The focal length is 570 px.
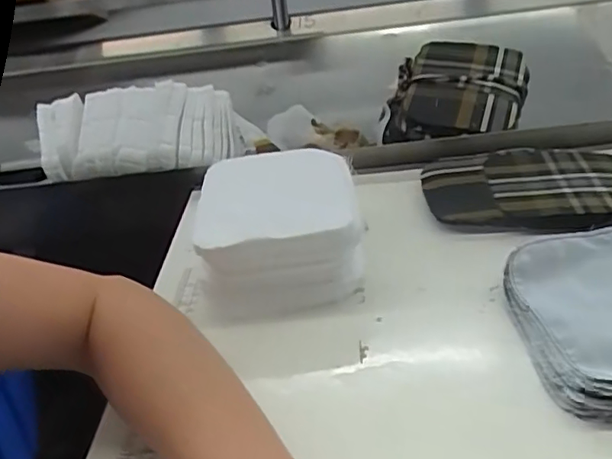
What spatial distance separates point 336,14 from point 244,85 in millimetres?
236

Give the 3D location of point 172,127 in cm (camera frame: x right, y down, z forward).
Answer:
(-15.5, -11.8, 66.7)

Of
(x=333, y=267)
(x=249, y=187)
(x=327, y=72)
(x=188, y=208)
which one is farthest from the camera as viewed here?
(x=327, y=72)

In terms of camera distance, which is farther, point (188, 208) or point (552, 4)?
point (552, 4)

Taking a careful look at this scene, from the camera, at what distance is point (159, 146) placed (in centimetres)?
65.2

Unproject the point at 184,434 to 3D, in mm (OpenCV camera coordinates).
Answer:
(-58, 98, 274)

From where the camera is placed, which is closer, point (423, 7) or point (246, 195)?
point (246, 195)

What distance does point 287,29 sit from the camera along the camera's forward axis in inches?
42.41

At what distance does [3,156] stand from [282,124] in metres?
0.44

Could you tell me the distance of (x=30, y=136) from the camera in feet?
3.08

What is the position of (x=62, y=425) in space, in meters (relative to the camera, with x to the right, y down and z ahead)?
(-0.374, 0.301, 0.882)

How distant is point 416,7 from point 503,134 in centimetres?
50.4

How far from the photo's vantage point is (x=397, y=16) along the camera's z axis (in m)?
1.01

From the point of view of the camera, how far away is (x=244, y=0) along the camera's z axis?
1.09 metres

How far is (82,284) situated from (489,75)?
0.55 meters

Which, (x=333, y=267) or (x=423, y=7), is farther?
(x=423, y=7)

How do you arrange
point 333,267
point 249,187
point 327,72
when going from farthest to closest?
1. point 327,72
2. point 249,187
3. point 333,267

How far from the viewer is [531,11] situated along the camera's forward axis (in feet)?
3.40

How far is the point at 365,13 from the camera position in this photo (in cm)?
100.8

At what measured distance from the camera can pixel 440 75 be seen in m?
0.71

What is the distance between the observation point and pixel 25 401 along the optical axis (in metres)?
0.85

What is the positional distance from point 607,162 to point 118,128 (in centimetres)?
52.7

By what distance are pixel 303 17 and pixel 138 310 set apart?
0.86 metres
